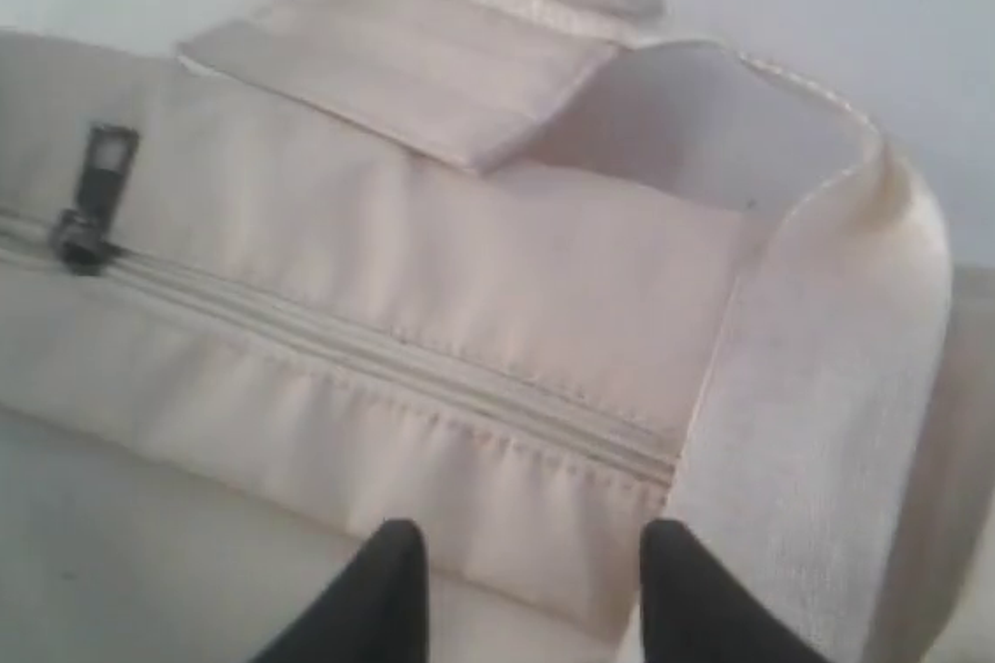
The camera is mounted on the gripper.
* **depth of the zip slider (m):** 0.198
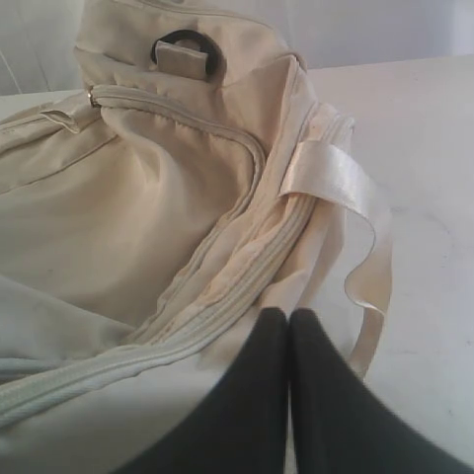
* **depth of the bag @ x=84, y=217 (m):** 0.374
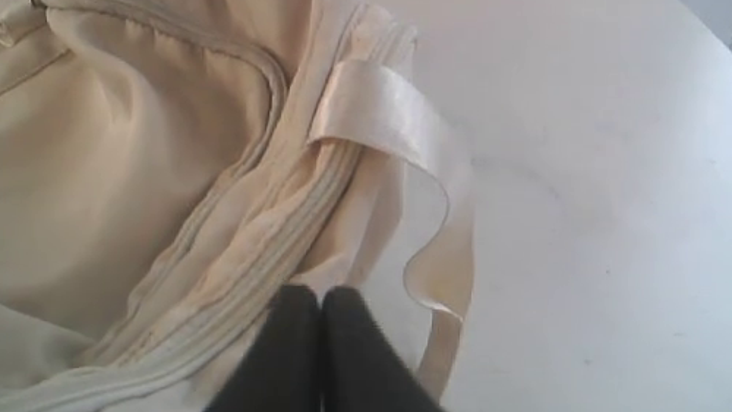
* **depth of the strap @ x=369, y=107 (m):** 0.250
